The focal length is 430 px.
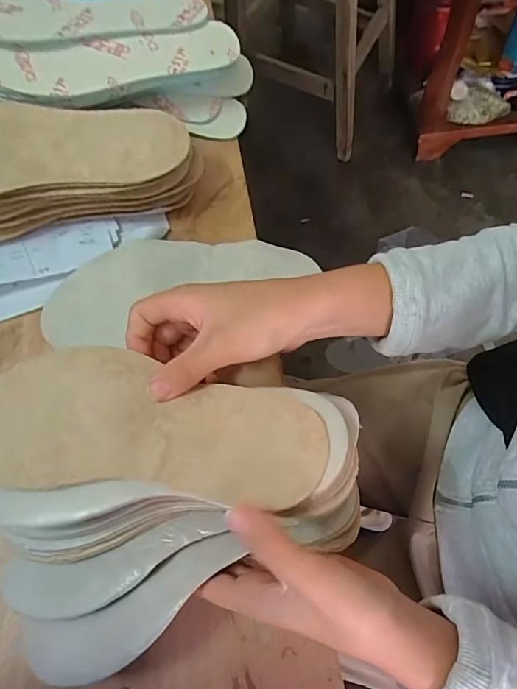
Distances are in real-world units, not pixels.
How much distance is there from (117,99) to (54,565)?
398 mm

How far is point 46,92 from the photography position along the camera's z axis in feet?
1.437

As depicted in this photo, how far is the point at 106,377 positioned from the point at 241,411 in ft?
0.304

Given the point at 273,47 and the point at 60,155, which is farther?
the point at 273,47

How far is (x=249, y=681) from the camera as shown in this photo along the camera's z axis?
0.254 m

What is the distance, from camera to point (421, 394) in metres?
0.449

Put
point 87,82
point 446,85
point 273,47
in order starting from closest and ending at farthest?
point 87,82, point 446,85, point 273,47

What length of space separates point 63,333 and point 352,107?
3.574ft

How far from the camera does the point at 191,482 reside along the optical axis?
0.245 metres

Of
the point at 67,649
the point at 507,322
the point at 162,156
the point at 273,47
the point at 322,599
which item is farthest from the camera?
the point at 273,47

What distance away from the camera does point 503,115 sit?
1177 millimetres

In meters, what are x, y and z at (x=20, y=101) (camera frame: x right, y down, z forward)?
(-0.193, -0.198, 0.445)

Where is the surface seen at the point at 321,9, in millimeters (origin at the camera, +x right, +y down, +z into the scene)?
(207, -945, 1400)

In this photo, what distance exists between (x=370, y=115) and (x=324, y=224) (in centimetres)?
36.1

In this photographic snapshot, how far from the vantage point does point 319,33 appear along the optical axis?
147.4cm

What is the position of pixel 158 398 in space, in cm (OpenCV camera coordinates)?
(-6.1, 3.9, 28.6)

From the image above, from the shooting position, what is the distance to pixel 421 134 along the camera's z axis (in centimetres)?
121.7

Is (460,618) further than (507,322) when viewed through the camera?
No

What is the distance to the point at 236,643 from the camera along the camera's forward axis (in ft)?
0.861

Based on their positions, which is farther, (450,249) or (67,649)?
(450,249)

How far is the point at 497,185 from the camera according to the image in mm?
1228

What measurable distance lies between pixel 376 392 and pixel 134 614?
0.328m

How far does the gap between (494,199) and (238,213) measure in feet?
3.585
